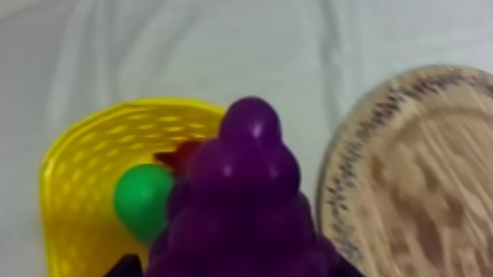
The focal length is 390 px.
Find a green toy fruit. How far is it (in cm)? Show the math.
Location: (141, 198)
Endpoints: (133, 235), (147, 164)
Size in pixels = √((147 - 133)² + (235 - 164)²) = 72 px
Real size ≈ 7.3 cm
Distance from the camera = focal length × real size / size in pixels = 390 × 7.3 / 72 = 39.5 cm
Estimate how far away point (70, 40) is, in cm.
49.5
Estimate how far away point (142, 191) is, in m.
0.371
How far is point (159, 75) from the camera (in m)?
0.465
